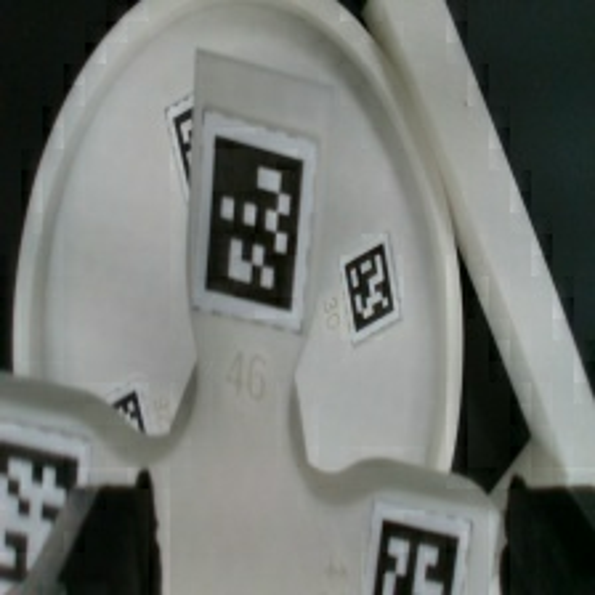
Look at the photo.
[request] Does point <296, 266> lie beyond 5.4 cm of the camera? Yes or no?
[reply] Yes.
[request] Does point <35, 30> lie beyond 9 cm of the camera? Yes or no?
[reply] Yes.
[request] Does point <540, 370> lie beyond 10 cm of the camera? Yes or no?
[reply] Yes.
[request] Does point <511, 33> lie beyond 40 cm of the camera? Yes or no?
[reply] No.
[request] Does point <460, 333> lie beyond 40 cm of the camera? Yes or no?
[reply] No.
